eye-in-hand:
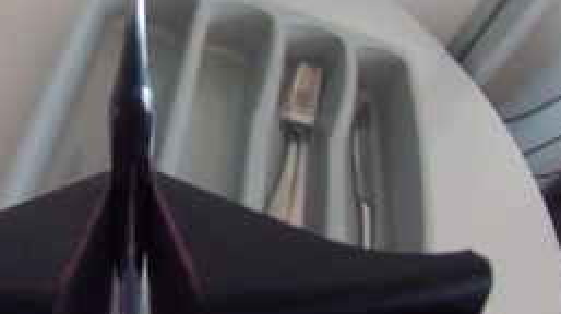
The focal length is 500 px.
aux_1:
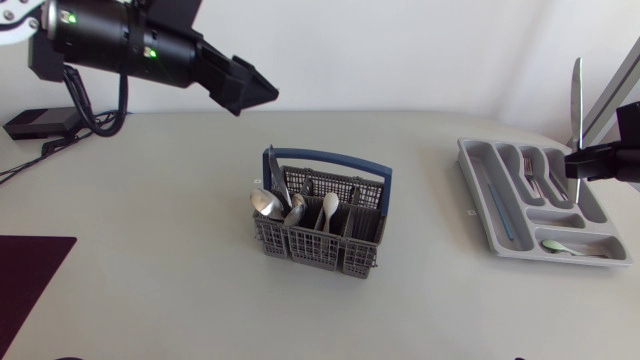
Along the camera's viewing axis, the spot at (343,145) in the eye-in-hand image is 399 mm out.
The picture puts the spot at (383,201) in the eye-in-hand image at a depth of 406 mm.
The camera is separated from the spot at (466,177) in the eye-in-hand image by 478 mm.
